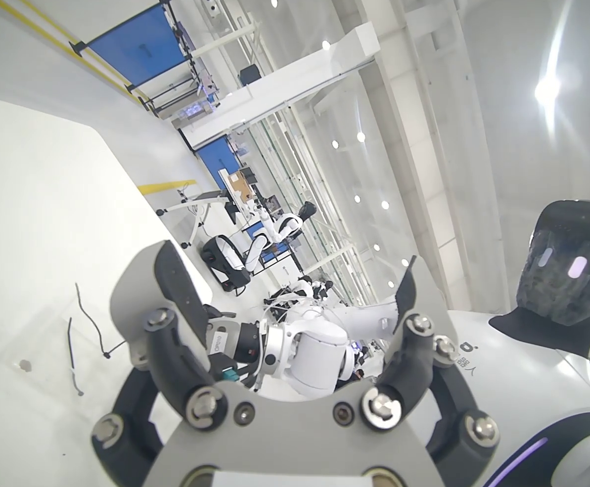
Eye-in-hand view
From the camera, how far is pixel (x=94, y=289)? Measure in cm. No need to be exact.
36

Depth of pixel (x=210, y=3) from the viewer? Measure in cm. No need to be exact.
408

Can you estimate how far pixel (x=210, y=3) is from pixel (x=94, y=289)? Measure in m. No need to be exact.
5.92

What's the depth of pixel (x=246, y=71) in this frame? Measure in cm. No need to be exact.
468

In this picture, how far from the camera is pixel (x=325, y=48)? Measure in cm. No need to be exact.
403

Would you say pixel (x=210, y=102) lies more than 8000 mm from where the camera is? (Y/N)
N.

